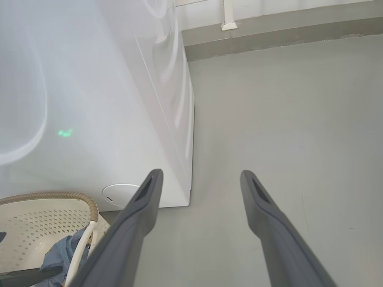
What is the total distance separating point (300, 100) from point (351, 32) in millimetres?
478

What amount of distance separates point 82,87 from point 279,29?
823 millimetres

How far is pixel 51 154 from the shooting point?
0.912 feet

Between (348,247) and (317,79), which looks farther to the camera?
(317,79)

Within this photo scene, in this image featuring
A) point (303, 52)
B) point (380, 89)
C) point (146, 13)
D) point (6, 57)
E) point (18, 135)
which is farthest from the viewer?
point (303, 52)

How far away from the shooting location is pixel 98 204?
39.0 cm

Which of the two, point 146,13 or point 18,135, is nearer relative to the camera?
point 146,13

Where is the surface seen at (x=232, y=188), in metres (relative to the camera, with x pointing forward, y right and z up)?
(0.404, 0.087, -0.095)

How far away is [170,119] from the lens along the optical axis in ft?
0.996

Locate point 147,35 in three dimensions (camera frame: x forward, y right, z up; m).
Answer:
(0.238, -0.054, 0.134)

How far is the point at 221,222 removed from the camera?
36.4 cm

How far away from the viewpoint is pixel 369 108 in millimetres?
467

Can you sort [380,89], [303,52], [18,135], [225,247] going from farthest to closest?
[303,52] > [380,89] > [225,247] > [18,135]

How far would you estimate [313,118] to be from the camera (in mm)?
487

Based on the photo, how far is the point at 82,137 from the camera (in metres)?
0.250

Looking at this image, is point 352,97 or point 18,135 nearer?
point 18,135

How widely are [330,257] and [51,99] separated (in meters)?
0.440

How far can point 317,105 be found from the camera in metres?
0.516

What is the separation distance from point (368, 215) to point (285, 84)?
427mm

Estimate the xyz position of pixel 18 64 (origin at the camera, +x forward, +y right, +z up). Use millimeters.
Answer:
(198, -181, 83)

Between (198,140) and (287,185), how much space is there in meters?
0.238

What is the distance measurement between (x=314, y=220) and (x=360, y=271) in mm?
89

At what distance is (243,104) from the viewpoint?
1.903 feet
